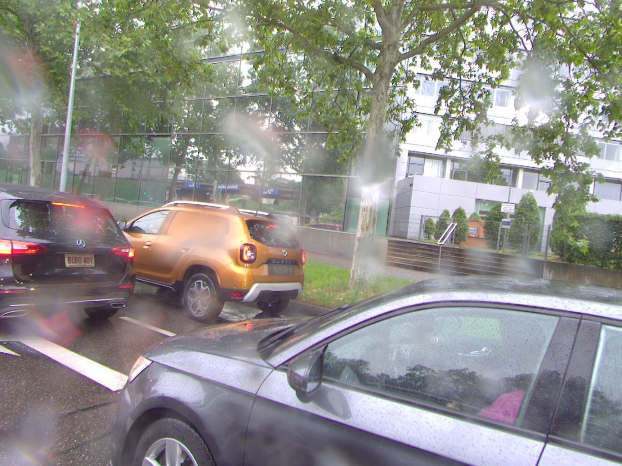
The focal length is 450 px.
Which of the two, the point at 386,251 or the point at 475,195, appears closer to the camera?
the point at 386,251

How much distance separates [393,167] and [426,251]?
3806mm

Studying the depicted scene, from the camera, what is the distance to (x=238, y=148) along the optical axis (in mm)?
31871

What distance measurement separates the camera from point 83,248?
16.7 feet

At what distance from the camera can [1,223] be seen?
15.0ft

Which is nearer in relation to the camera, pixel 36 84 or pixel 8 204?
pixel 8 204

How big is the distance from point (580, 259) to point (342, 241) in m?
9.59

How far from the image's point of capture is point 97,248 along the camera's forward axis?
17.0 feet

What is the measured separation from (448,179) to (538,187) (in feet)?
31.5

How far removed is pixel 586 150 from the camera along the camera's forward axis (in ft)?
27.4

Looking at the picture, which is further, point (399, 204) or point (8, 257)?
point (399, 204)

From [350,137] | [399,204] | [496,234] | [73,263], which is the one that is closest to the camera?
[73,263]

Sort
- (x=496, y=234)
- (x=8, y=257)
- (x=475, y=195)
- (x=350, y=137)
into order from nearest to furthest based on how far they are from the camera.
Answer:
(x=8, y=257) → (x=350, y=137) → (x=496, y=234) → (x=475, y=195)

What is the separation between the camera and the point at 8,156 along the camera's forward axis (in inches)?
1566

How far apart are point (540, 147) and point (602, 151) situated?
6.75 ft

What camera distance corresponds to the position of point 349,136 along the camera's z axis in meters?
14.0

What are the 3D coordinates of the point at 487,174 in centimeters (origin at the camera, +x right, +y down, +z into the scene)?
(468, -149, 1162)

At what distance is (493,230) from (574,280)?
302 inches

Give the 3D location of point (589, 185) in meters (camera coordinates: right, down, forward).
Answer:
(5.41, -0.89, 8.41)

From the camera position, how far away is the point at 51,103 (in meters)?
19.0

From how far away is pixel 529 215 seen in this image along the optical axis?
19.4 meters

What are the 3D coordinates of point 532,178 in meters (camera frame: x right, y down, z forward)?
(23.19, -5.51, 45.60)

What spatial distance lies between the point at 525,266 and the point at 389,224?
5606 mm
